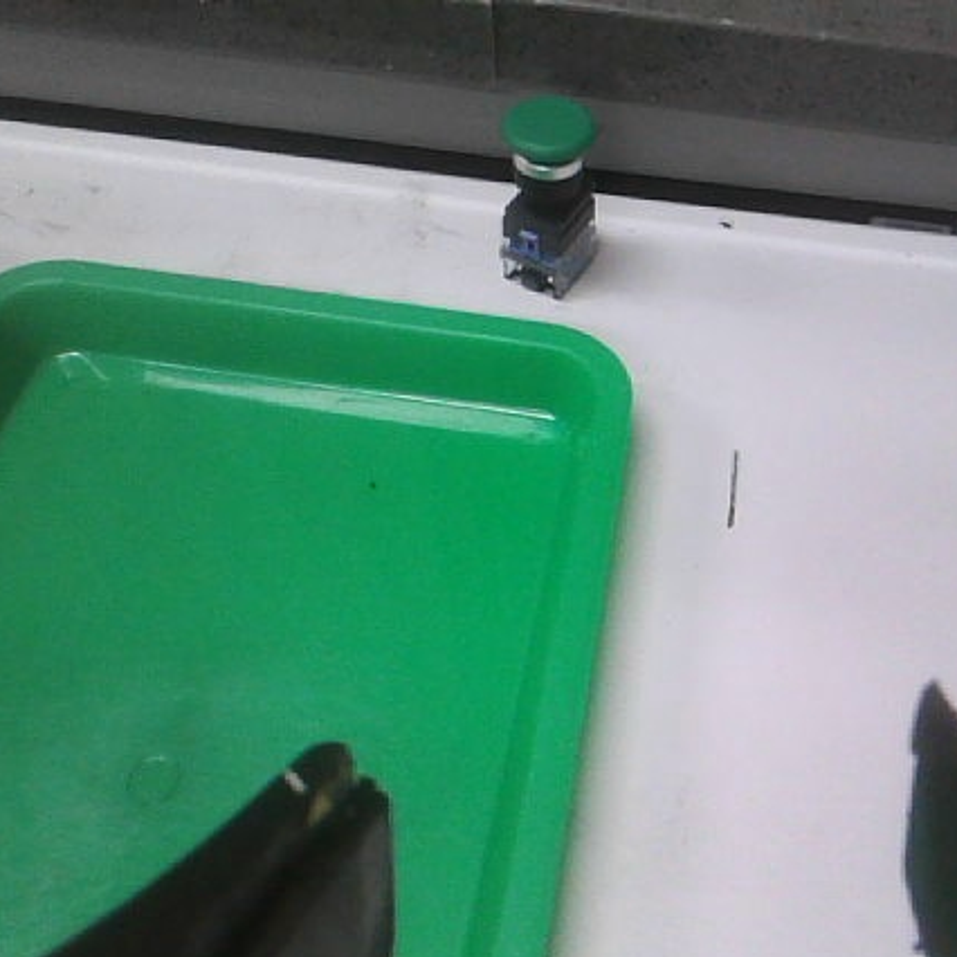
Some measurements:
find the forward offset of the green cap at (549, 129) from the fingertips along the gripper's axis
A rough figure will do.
37 cm
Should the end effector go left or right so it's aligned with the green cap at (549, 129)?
left
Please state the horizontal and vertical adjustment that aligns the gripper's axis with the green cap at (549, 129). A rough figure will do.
left 3 cm, up 6 cm
